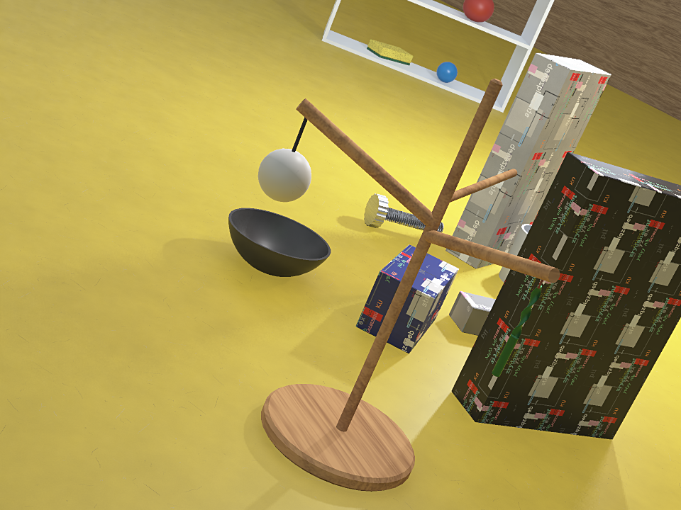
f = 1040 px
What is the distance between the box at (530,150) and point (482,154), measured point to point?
About 0.80 m.
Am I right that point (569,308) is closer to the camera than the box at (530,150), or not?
Yes.
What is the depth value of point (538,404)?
It's roughly 1.07 m from the lens.
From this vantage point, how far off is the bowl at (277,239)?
About 1.26 m from the camera.
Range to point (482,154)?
The camera is 2.23 m from point (482,154).
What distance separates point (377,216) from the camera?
About 1.47 m.
